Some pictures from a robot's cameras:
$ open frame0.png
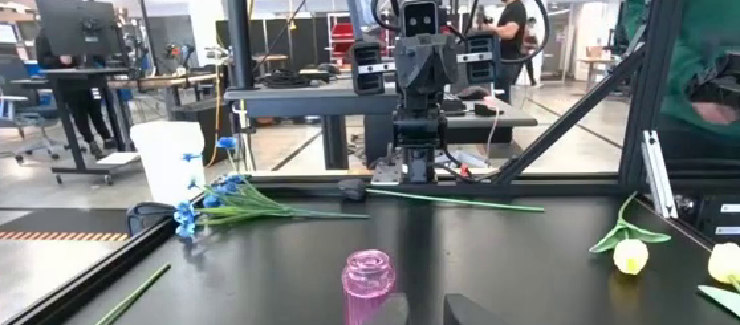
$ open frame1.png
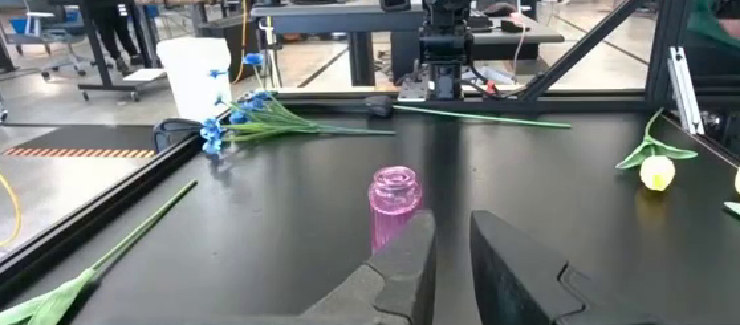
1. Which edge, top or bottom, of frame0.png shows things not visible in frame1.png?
Top.
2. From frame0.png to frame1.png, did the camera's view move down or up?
Down.
